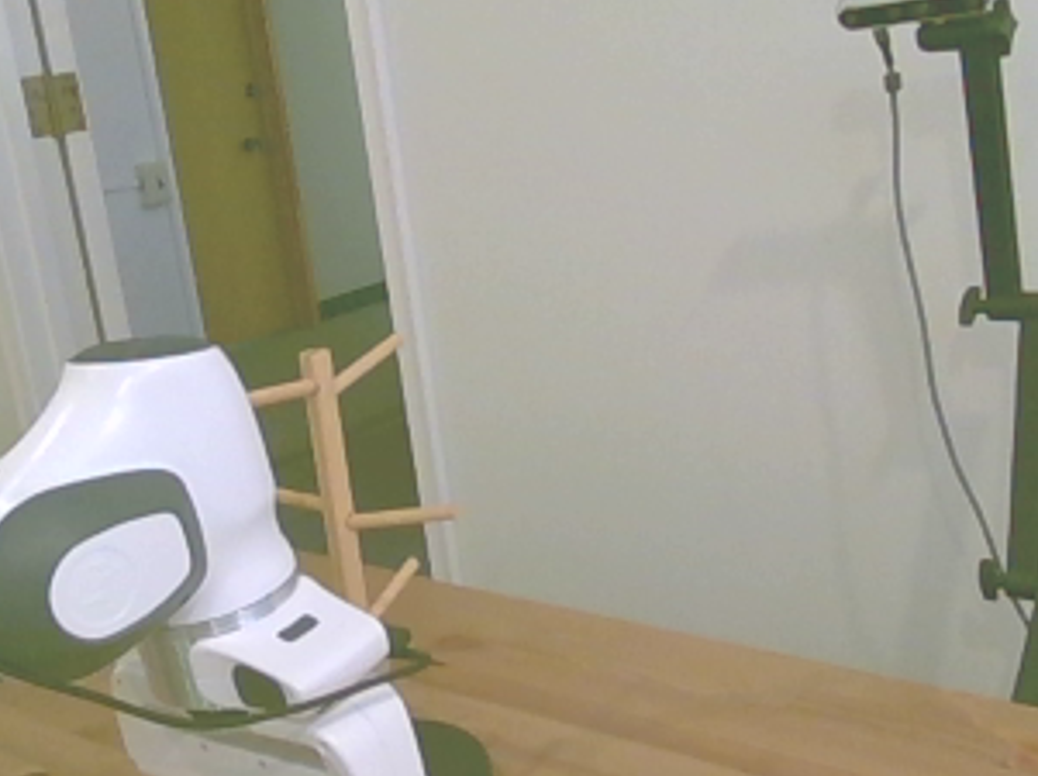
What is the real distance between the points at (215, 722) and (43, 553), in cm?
16.0
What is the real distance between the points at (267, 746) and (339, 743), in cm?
6.9
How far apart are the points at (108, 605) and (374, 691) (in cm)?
14.1
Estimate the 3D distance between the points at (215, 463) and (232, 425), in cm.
2.0
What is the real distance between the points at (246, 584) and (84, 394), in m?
0.118
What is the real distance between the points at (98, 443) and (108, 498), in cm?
3.0
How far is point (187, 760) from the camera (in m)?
0.730
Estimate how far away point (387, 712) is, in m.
0.651
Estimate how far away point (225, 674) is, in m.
0.644
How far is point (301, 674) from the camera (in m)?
0.629
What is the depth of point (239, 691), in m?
0.644
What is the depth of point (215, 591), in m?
0.643
